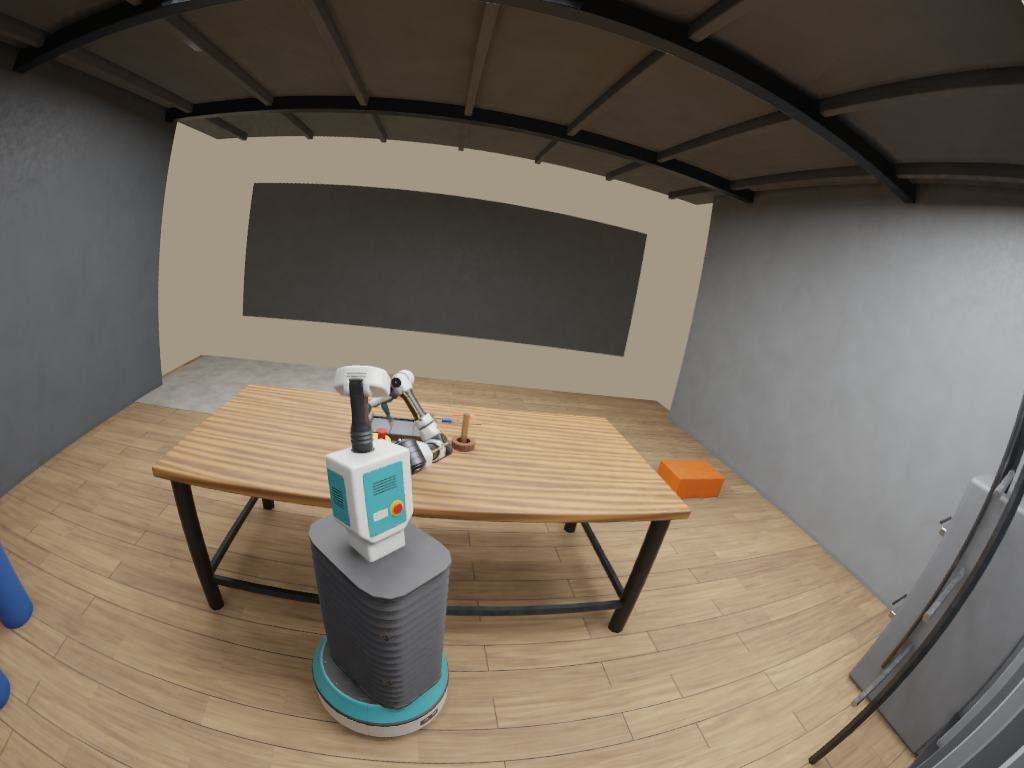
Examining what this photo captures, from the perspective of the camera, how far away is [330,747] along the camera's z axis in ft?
3.444

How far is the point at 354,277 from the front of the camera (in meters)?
8.178

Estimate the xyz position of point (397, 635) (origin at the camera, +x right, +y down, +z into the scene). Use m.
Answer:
(-0.330, 0.725, 1.016)

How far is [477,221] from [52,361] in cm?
775.9

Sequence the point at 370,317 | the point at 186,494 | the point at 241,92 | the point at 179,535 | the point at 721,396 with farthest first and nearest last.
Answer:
the point at 370,317, the point at 721,396, the point at 241,92, the point at 179,535, the point at 186,494

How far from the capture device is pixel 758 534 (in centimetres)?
294.9

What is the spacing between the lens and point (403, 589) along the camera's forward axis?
0.985m

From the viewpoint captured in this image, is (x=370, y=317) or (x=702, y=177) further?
(x=370, y=317)

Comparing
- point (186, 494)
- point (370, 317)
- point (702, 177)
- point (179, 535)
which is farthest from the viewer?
point (370, 317)

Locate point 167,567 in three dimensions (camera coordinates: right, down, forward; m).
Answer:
(-1.932, 1.029, 1.600)

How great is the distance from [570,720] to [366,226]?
8710 millimetres

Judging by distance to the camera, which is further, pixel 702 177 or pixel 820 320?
pixel 702 177

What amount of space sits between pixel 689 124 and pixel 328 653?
4.141 metres

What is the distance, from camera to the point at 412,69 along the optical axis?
2.508 m

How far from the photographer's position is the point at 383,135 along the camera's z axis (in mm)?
4204

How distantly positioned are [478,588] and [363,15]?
345.8cm

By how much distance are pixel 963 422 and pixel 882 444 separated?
76.7 cm

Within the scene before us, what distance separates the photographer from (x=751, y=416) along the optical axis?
13.064 ft

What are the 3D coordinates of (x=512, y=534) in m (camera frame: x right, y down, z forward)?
(0.003, 1.019, 2.688)

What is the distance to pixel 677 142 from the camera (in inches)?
127.57

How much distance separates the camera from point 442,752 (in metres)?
1.151

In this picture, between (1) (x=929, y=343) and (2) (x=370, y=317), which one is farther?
(2) (x=370, y=317)

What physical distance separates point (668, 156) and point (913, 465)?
3509mm
